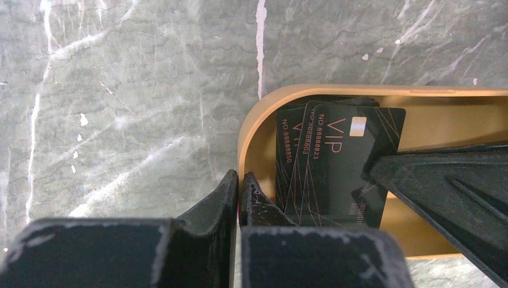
lateral gap from the fingertips to the yellow tray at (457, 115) - 14.1 cm to the right.
the black VIP credit card at (355, 136) left or right of hand - Right.
fingers to the black VIP credit card at (355, 136) forward along the approach axis - 1.2 cm.
